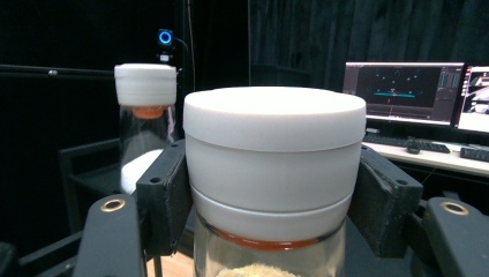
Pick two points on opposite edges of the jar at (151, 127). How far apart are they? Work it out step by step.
Physical size ≈ 5.1 cm
Opposite edges: (120, 128), (175, 127)
Size in pixels = √((175 - 120)² + (128 - 127)²) = 55 px
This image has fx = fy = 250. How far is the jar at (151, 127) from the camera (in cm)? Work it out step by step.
Distance from the camera = focal length · physical size / size in pixels = 250 · 5.1 / 55 = 23.2 cm
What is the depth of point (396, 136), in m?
1.856
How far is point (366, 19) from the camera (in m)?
1.975
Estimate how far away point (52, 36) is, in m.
0.850
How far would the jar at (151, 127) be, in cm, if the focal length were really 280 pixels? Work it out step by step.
Distance from the camera = focal length · physical size / size in pixels = 280 · 5.1 / 55 = 26.0 cm
